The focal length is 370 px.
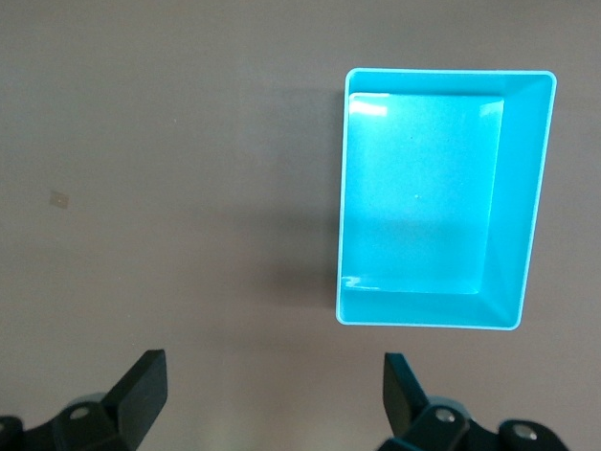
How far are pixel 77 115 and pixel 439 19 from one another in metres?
0.541

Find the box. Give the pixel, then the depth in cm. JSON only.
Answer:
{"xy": [523, 189], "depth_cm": 46.6}

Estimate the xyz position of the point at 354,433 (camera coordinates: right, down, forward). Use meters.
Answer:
(0.092, 0.356, 0.627)

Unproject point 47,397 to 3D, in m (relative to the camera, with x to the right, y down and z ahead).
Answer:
(-0.445, 0.303, 0.645)

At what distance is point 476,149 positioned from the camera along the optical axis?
0.532 metres

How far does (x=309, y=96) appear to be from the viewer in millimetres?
531

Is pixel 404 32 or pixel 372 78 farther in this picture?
pixel 404 32

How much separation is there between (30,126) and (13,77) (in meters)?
0.073

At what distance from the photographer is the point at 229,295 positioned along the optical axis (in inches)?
23.35

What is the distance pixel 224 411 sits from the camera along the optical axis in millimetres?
632

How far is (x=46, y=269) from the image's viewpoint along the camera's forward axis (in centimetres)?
60.2

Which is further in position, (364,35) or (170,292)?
(170,292)

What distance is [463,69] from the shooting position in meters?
0.514

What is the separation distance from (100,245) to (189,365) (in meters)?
0.244

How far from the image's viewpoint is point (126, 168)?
1.851ft

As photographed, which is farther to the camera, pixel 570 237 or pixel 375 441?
pixel 375 441

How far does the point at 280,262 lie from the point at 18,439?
0.480 metres

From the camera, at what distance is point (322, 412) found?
623mm
